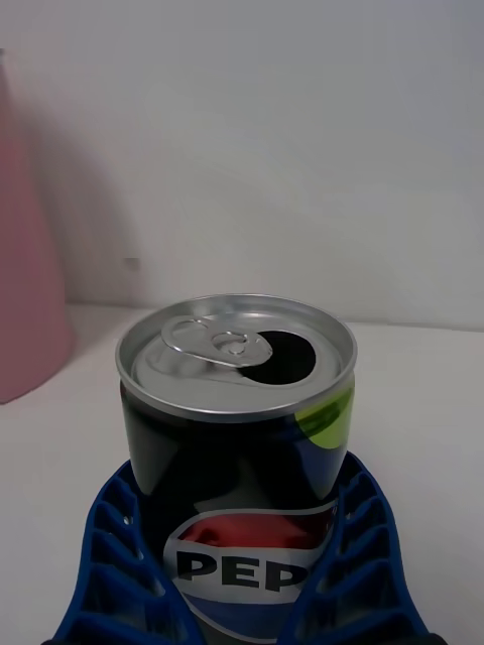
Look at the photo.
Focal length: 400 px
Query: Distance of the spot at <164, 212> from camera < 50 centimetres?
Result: Yes.
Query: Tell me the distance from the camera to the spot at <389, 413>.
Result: 27.0 centimetres.
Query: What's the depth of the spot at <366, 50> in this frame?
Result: 26.3 centimetres.
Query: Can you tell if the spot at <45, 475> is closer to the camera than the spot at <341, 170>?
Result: Yes.
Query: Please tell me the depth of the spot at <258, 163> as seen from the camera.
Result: 31.4 centimetres.
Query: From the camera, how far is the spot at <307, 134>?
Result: 29.6 centimetres.
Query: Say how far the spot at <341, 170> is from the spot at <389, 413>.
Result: 18.5 centimetres.
